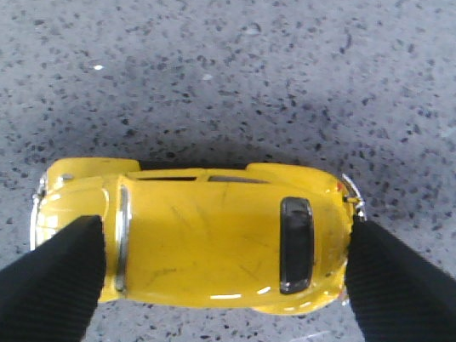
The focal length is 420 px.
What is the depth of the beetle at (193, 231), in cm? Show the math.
True size ≈ 9.0 cm
Opposite edges: (30, 219), (348, 244)
Apparent size = √((348 − 30)² + (244 − 219)²) = 319 px
Distance = focal length × true size / apparent size = 420 × 9.0 / 319 = 11.8 cm
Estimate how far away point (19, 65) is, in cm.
16.8
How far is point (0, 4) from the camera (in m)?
0.17
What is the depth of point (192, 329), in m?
0.15
